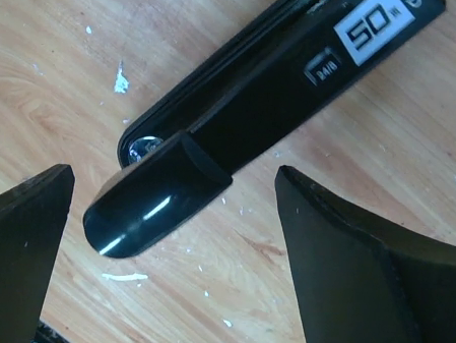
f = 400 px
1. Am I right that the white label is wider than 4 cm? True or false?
false
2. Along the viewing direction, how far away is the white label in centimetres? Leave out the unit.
11
